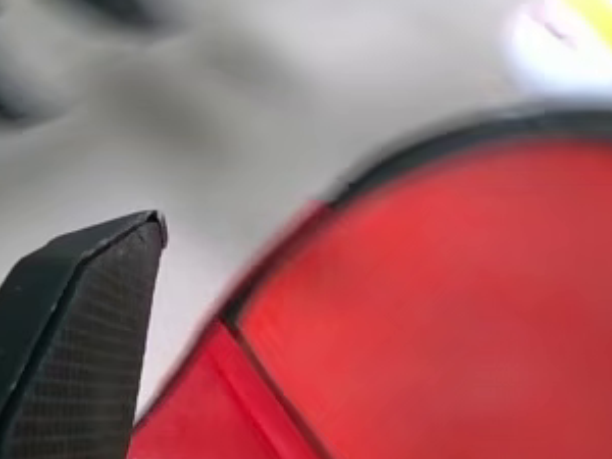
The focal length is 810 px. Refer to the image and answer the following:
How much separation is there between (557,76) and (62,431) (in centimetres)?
26.6

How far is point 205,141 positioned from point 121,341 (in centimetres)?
24.9

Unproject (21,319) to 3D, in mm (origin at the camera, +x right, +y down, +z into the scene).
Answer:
(-25, 8, 72)

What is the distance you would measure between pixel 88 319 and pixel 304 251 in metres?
0.201

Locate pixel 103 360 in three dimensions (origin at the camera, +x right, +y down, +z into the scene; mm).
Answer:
(-20, 13, 83)

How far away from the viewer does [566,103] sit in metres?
0.291

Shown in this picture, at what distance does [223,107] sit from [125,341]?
0.261 m

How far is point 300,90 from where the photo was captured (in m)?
0.338

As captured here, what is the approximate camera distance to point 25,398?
6.6 cm

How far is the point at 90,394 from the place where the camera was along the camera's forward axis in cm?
7.9

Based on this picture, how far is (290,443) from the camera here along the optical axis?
237mm

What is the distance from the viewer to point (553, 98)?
0.294 m

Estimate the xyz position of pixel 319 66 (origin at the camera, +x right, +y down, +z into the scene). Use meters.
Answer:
(0.006, -0.071, 0.345)

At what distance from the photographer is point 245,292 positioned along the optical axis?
274mm

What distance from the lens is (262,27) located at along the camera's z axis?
372mm

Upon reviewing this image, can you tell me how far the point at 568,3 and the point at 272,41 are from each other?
0.434 feet

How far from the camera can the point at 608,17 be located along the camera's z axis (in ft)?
0.960
